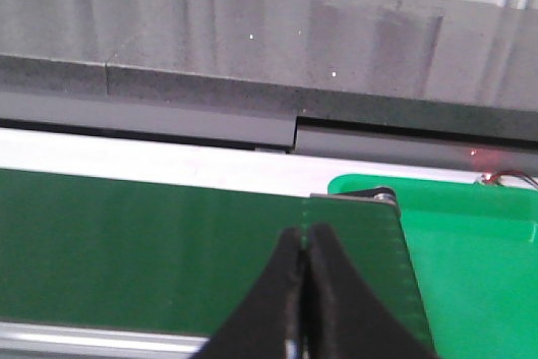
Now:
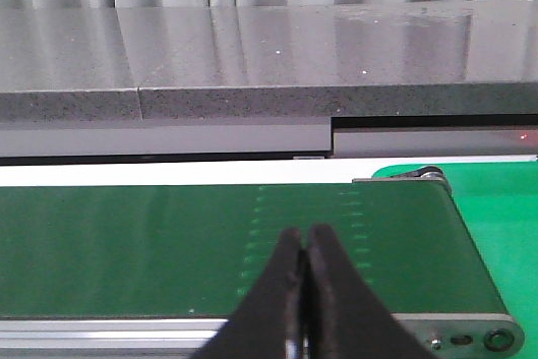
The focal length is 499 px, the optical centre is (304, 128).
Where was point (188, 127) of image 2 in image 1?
[154, 108]
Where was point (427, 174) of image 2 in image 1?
[380, 195]
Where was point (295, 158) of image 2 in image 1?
[256, 149]
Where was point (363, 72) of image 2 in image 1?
[333, 74]
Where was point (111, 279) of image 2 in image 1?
[71, 282]
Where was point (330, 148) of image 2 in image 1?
[291, 144]
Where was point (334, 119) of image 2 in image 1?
[299, 118]
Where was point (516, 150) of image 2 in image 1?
[465, 165]
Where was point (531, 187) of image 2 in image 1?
[472, 208]
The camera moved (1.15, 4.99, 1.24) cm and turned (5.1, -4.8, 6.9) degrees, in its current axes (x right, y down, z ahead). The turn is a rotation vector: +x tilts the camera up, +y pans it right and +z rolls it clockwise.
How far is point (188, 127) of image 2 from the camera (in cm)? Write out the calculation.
Same point in image 1: (154, 108)
Lens distortion: small
With the camera's turn undone = (154, 108) rotated by (-5.1, 4.8, -6.9) degrees = (200, 168)
Shift in y = 168 - 127 = 41 px
Pixels from centre = 168 - 128 = 40 px
Depth = (focal length * move down - pixels from centre * move ahead) / shift = (499 * 4.99 - 40 * 1.24) / 41 = (2490.01 - 49.6) / 41 = 2440.41 / 41 = 59.5 cm
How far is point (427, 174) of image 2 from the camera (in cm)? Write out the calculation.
Same point in image 1: (380, 195)
Lens distortion: small
With the camera's turn undone = (380, 195) rotated by (-5.1, 4.8, -6.9) degrees = (435, 230)
Shift in y = 230 - 174 = 56 px
Pixels from centre = 230 - 128 = 102 px
Depth = (focal length * move down - pixels from centre * move ahead) / shift = (499 * 4.99 - 102 * 1.24) / 56 = (2490.01 - 126.48) / 56 = 2363.53 / 56 = 42.2 cm
